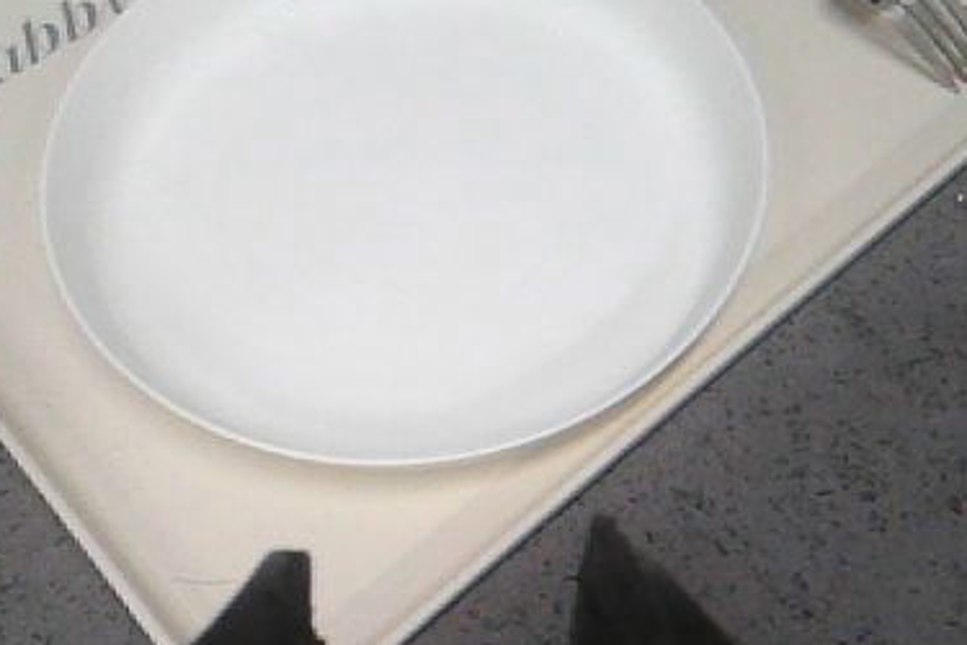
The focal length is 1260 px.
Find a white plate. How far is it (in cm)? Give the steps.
Position in the image: (403, 176)
Edge pixels: (42, 180), (764, 180)
Size in the image = 764 − 42 = 722 px
Actual size ≈ 18.3 cm
Distance = focal length × actual size / size in the image = 1260 × 18.3 / 722 = 31.9 cm
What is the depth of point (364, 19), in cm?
37.1
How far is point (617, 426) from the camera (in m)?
0.298
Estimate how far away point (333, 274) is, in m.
0.325
